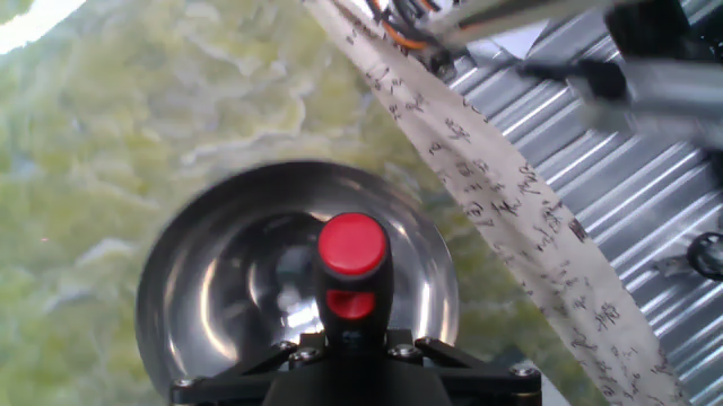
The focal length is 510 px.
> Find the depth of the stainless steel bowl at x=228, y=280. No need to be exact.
That's 505 mm.
